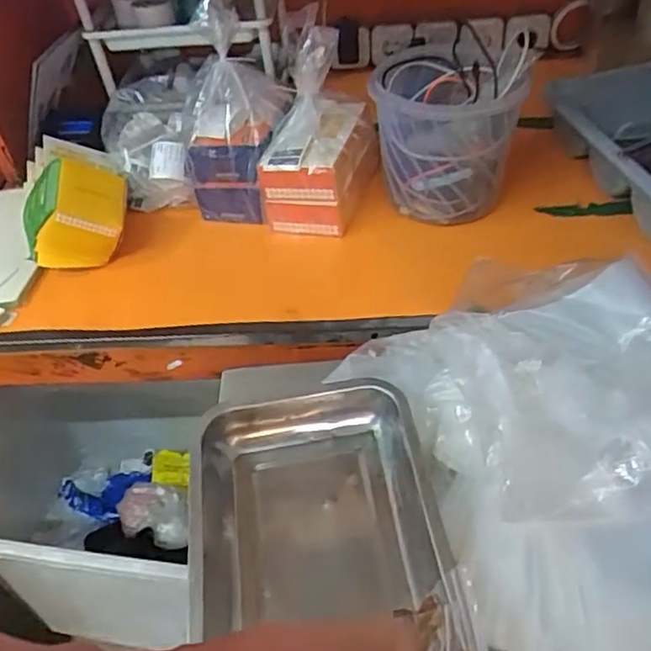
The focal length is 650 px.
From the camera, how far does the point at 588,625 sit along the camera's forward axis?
504 millimetres

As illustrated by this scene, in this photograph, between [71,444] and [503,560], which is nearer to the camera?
[503,560]

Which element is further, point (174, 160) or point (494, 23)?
point (494, 23)

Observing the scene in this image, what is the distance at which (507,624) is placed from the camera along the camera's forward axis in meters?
0.515

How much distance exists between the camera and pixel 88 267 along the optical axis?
3.041 ft

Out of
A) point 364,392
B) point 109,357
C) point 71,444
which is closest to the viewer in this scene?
point 364,392

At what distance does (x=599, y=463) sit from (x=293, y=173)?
0.545m

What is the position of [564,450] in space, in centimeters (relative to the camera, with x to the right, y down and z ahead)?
(19.6, 10.2, 53.2)

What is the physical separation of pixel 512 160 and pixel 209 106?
0.484m

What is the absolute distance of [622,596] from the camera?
509 millimetres

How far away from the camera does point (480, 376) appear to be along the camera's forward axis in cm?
60.5

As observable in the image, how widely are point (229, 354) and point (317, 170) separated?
0.268m

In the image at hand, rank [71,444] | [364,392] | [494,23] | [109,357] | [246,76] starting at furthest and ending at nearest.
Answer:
[71,444]
[494,23]
[246,76]
[109,357]
[364,392]

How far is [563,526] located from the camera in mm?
526

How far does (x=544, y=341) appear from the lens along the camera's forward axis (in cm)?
60.1

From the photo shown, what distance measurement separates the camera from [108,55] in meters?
1.151

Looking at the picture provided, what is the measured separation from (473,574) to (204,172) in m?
0.656

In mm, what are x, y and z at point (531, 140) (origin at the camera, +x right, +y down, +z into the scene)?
(337, -301, 1058)

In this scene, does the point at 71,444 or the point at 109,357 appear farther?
the point at 71,444

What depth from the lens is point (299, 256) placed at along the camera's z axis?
0.945 meters

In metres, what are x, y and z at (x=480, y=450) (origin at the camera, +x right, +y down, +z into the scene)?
(0.139, 0.111, 0.580)

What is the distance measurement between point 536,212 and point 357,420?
45.6cm

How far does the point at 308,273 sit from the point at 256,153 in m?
0.184
